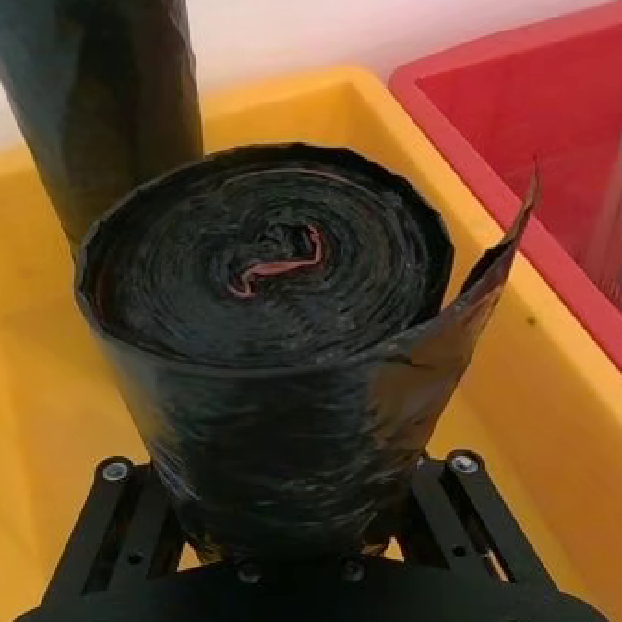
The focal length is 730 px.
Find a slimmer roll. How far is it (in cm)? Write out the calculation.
Location: (87, 48)
Endpoints: (7, 97), (188, 20)
Size in pixels = sqrt((188 - 7)**2 + (97 - 20)**2) = 197 px
True size ~ 4.6 cm
Distance from the camera = focal length * true size / size in pixels = 730 * 4.6 / 197 = 17.0 cm
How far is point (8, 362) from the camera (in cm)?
28.2
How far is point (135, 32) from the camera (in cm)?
15.6
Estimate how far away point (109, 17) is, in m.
0.151
